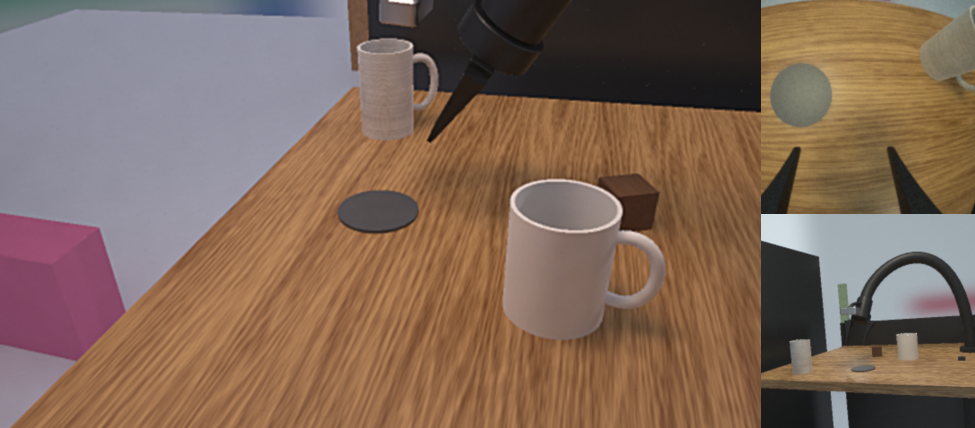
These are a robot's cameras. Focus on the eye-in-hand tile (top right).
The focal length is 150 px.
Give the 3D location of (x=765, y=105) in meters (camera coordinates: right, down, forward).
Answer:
(-0.139, -0.001, 0.163)

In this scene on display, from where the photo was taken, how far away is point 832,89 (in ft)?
0.61

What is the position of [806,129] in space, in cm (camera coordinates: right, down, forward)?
(-8.0, 3.0, 17.6)

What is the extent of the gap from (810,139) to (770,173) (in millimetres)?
84

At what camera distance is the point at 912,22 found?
0.22 meters

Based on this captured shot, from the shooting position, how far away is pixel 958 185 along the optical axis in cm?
23.8

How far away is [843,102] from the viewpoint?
0.19 meters

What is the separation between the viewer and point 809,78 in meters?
0.17

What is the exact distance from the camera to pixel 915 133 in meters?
0.21

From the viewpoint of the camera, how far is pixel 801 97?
0.565 ft

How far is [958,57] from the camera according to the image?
0.480 ft

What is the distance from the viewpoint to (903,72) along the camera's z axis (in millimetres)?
210

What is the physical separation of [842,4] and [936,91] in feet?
0.68

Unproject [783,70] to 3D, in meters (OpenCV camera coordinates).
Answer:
(-0.112, -0.048, 0.167)
